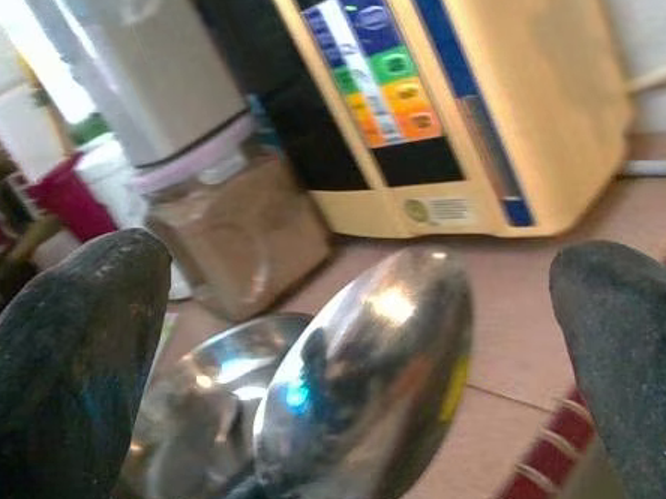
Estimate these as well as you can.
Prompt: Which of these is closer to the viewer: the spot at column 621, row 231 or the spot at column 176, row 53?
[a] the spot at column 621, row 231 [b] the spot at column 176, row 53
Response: [a] the spot at column 621, row 231

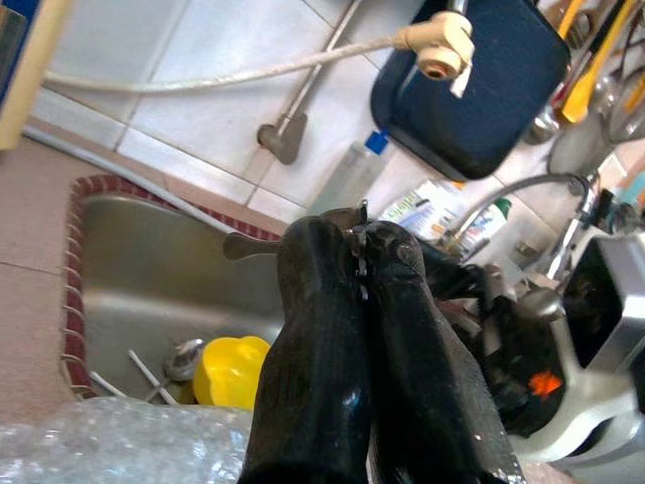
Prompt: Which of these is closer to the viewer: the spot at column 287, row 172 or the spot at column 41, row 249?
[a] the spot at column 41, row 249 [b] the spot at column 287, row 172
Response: [a] the spot at column 41, row 249

